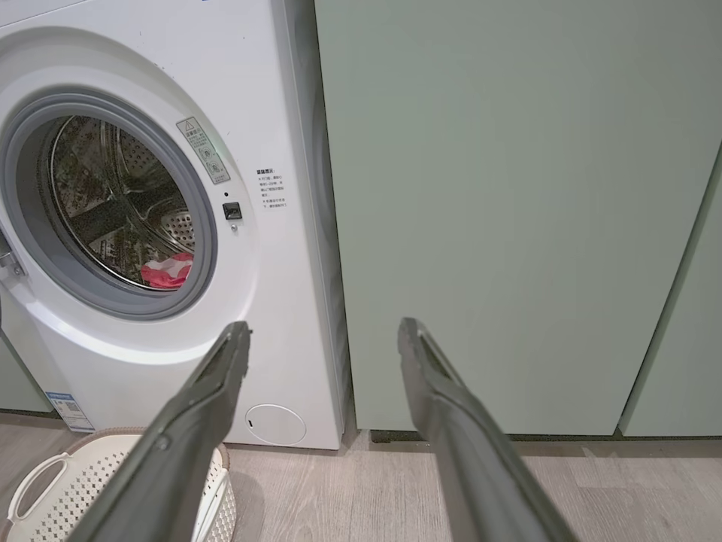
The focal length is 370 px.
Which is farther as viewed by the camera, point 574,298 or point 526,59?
point 574,298

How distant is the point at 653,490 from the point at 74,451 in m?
0.943

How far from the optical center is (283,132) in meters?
0.401

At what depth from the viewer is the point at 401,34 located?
36.2cm

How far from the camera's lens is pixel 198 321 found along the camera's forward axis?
22.14 inches

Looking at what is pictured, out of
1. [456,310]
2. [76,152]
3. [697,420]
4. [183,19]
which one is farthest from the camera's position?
[76,152]

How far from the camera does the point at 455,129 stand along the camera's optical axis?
0.404 m

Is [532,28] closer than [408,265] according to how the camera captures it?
Yes

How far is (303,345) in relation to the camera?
548 mm

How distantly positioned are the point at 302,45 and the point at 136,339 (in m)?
0.524

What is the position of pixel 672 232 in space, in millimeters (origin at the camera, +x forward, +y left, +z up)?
(455, -359, 45)

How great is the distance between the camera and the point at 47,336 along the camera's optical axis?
1.894ft

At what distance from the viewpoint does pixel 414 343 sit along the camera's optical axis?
95 mm

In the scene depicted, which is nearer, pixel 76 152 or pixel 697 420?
pixel 697 420

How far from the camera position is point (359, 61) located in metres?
0.373

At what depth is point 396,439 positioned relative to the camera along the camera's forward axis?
705mm

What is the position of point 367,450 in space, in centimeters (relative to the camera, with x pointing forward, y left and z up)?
(69.8, -1.1, -33.9)

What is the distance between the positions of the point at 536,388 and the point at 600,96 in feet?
1.308

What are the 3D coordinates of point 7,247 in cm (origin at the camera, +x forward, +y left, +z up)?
(50.8, 55.5, 3.7)

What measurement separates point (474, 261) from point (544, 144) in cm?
15.0

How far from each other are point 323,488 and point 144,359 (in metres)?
0.380

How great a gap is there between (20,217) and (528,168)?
2.267 ft

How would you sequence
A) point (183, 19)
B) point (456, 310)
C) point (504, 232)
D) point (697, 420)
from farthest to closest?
point (697, 420) → point (456, 310) → point (504, 232) → point (183, 19)
